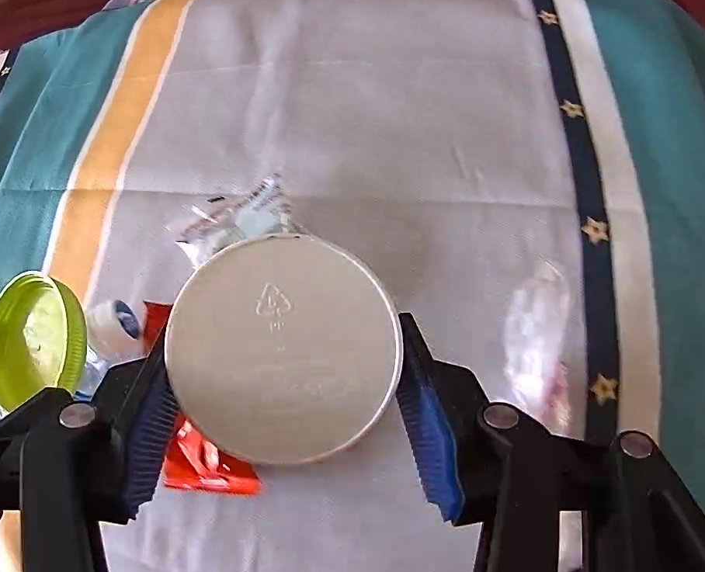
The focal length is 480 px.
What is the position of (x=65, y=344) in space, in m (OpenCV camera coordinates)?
(-0.096, 0.024, 0.141)

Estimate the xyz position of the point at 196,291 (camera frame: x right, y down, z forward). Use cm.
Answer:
(-3.4, 0.2, 9.9)

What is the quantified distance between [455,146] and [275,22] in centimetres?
19.1

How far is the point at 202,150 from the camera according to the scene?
1.027 ft

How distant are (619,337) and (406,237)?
0.446 ft

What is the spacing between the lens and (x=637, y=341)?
229 mm

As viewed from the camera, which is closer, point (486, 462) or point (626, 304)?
point (486, 462)

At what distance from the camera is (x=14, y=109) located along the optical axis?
410mm

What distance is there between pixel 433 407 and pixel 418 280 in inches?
6.95

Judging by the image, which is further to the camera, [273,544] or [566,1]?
[566,1]

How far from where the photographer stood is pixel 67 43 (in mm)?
402

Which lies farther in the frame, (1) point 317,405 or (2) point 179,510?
(2) point 179,510

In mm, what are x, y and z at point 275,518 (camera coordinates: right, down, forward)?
(-37, 125, 231)

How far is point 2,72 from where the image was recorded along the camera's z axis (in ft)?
1.44

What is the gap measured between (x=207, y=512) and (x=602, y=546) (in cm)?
22.4

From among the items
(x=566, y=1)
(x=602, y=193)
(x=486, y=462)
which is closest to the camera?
(x=486, y=462)

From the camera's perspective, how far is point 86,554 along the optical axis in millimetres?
47

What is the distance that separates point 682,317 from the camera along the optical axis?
22.7 cm

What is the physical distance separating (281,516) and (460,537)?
9.2 centimetres

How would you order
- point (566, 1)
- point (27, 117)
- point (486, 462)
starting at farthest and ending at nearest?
point (27, 117), point (566, 1), point (486, 462)

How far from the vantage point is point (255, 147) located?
1.004 feet

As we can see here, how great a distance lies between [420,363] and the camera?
9.9cm

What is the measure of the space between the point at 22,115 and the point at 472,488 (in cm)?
54.6
